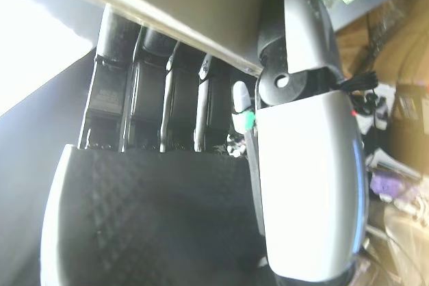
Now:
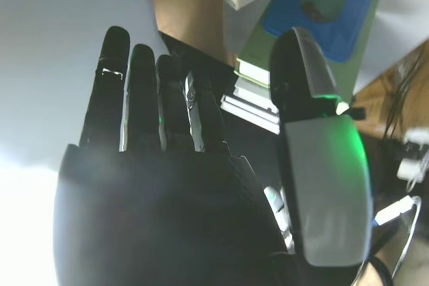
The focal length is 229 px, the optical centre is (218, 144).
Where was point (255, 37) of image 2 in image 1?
out of view
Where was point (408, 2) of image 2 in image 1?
out of view
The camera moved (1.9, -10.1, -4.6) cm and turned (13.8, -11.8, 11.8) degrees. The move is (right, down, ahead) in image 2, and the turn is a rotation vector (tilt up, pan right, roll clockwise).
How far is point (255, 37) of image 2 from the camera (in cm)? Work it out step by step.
Same point in image 1: out of view, so can't triangulate
Depth ≈ 34.8 cm
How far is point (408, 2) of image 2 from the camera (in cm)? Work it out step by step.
Same point in image 1: out of view, so can't triangulate
Depth ≈ 36.8 cm
